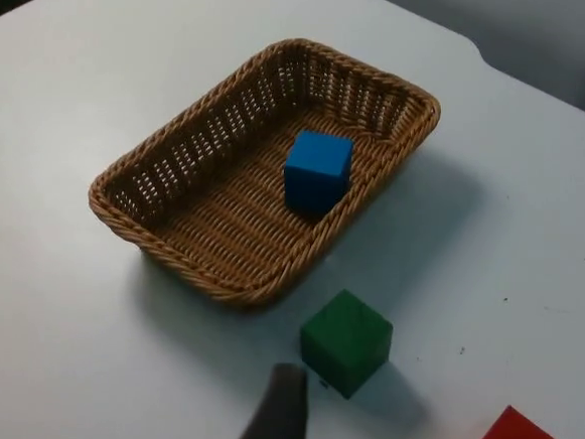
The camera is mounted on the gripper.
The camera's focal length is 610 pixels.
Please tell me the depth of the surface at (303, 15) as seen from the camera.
79.5 cm.

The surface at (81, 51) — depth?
75.3 cm.

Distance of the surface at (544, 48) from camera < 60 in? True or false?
True.

